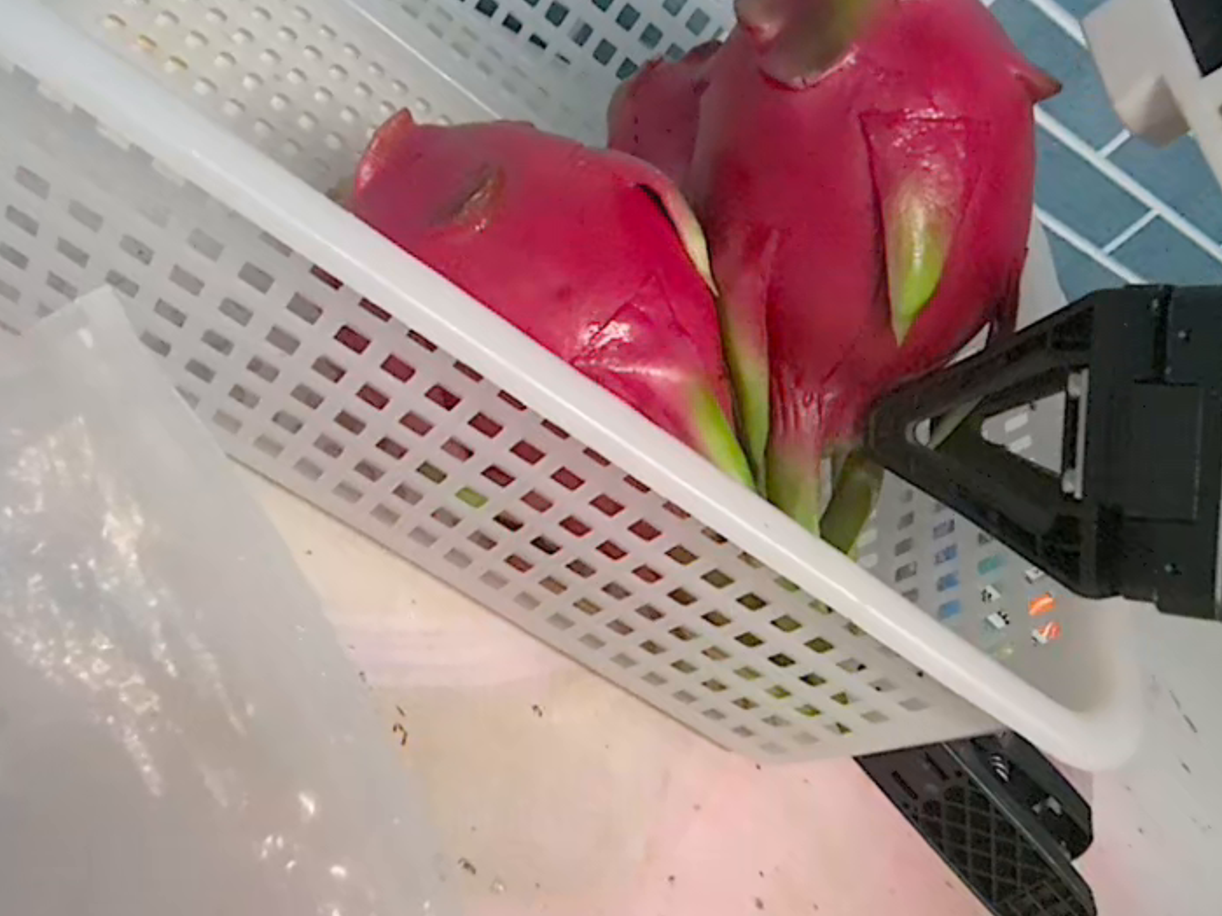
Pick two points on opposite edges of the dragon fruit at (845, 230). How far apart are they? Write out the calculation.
Actual span ≈ 8.4 cm
Opposite edges: (696, 201), (1023, 265)
Span in pixels = √((1023 − 696)² + (265 − 201)²) = 333 px
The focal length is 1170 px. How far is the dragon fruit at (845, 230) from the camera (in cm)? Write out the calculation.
Distance = focal length × actual span ÷ span in pixels = 1170 × 8.4 ÷ 333 = 29.5 cm
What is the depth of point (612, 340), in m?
0.273
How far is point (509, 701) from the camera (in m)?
0.308
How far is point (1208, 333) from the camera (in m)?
0.231
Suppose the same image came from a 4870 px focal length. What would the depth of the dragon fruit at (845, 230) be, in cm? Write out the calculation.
Distance = focal length × actual span ÷ span in pixels = 4870 × 8.4 ÷ 333 = 122.8 cm
